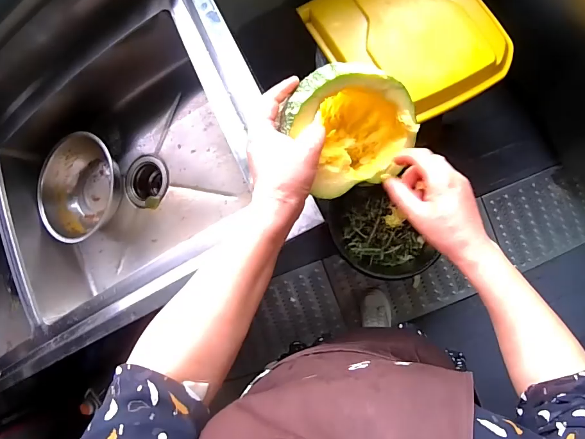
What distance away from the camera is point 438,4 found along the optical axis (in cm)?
73.1

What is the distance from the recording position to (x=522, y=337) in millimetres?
311

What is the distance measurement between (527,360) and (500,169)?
1.10 metres

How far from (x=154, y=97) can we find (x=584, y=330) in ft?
5.28

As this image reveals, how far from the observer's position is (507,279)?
333mm

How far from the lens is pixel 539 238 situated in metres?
1.18

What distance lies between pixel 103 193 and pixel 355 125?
2.094 feet

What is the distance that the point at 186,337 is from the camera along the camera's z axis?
0.988 ft

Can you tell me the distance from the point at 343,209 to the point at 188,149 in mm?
494

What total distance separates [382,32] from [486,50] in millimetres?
230

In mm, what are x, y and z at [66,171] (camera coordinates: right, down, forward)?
(-544, -117, 829)

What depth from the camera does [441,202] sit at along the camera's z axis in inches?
14.26

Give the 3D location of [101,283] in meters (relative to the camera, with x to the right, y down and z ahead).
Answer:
(-0.442, 0.143, 0.826)

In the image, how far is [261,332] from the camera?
1416mm

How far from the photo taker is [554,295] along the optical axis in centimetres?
117.6

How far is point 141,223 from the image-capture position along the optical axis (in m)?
0.84

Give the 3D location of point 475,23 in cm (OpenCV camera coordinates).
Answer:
(39.4, -43.8, 72.3)

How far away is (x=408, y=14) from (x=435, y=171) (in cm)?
54.7
